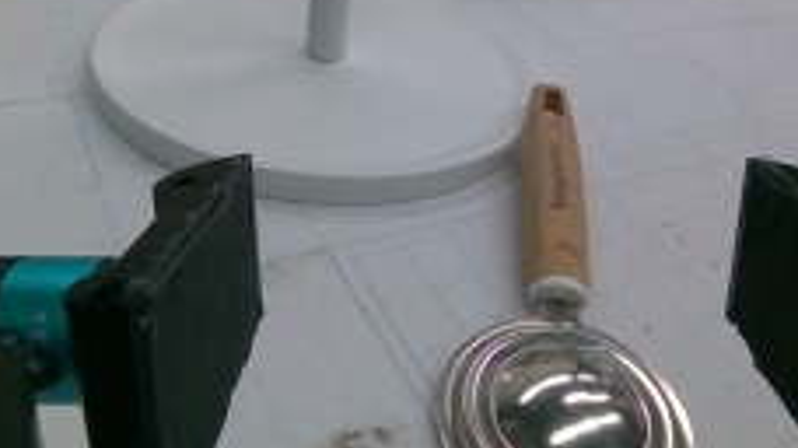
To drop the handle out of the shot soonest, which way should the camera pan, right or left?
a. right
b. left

b.

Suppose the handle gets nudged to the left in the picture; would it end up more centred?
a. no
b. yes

b.

